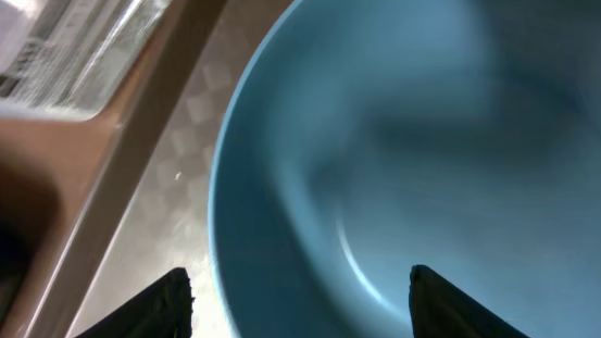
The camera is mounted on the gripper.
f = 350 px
1. For this image, determine the depth of point (126, 9).
The depth is 0.142 metres.
2. Which of point (329, 187) and point (328, 35) is at the greater distance from the camera?
Farther: point (329, 187)
3. whats closer to the camera point (96, 97) or point (234, 316)
Closer: point (234, 316)
4. Tell me the distance between the camera and point (322, 63).
Close to 0.139 metres.
5. How far into the scene is point (75, 15), counting from the camera?
0.123 metres from the camera.
